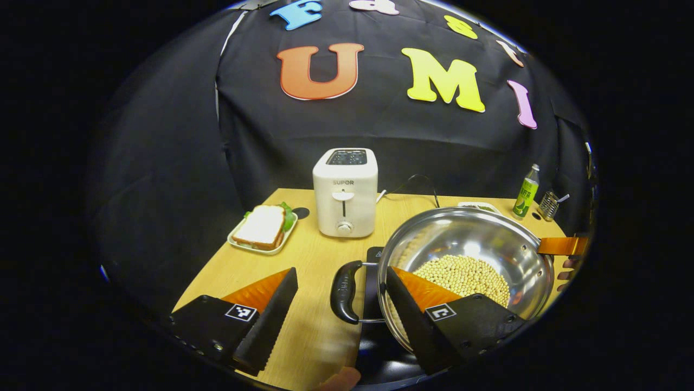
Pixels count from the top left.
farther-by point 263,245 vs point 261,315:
20.9 cm
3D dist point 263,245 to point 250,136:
47.0 cm
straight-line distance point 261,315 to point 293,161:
56.8 cm
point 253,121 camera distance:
49.1 cm
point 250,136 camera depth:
52.2 cm
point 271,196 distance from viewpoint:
51.7 cm
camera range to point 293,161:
57.3 cm
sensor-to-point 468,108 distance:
43.4 cm
